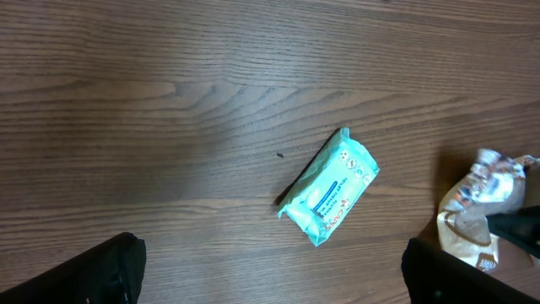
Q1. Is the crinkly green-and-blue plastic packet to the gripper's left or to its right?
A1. right

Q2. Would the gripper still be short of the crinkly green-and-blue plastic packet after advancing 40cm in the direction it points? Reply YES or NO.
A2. NO

